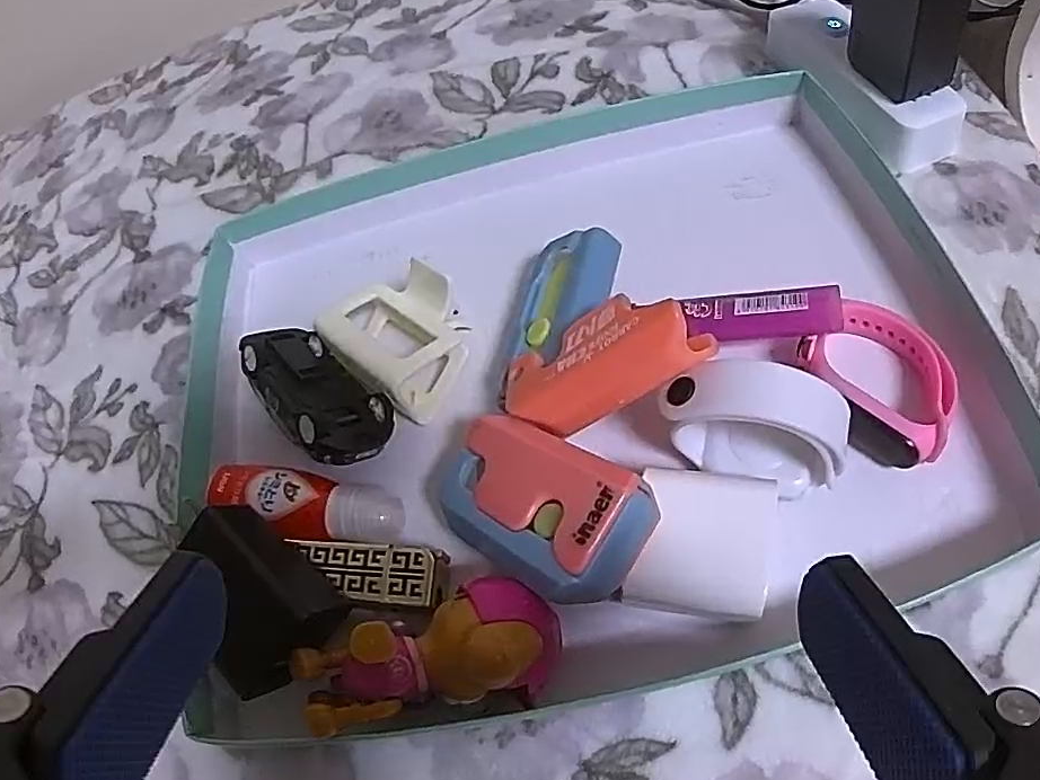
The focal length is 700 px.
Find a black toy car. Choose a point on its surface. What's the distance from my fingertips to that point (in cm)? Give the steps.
Where the fingertips would meet: at (510, 546), depth ≈ 12.9 cm
Black toy car: at (338, 423), depth ≈ 23.4 cm
Ahead = object depth − fingertip depth = 23.4 − 12.9 = 10.5 cm
Right of the fingertips ≈ -5.8 cm
Down from the fingertips ≈ -1.3 cm
Straight-line distance = √(ahead² + right² + down²) = √(10.5² + (-5.8)² + (-1.3)²) = 12.1 cm
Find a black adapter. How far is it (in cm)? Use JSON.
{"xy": [909, 5], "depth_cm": 22.6}
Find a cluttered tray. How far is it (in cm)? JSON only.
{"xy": [728, 188], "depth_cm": 29.4}
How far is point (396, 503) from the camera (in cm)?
23.3
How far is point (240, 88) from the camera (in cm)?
44.5
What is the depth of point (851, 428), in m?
0.214
